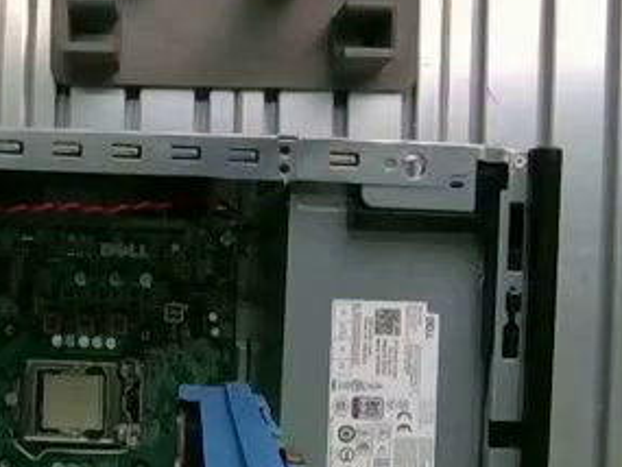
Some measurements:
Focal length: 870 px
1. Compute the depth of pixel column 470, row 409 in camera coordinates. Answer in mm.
Somewhere near 348 millimetres.
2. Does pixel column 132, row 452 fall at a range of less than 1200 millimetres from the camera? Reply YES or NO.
YES
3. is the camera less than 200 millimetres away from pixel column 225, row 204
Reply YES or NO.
NO
